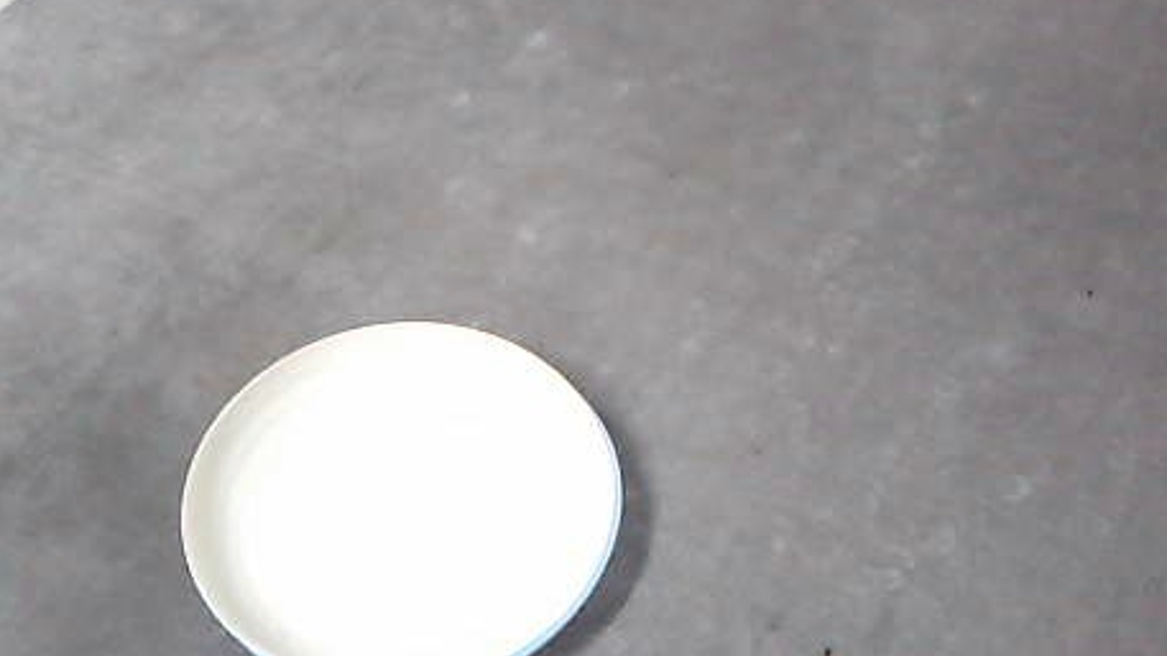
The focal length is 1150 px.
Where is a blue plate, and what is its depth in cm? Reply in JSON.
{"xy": [570, 603], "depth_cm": 49.8}
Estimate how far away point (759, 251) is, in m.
0.618
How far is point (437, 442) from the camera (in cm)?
56.9
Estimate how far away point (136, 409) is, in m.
0.638
